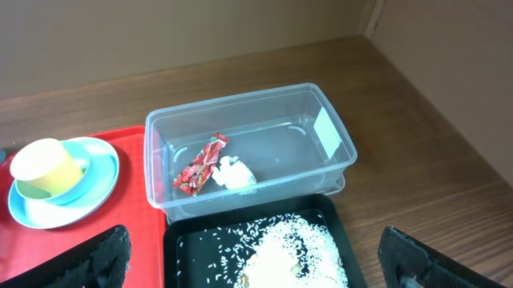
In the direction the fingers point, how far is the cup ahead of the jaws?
roughly 27.0 cm
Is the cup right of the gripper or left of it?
left
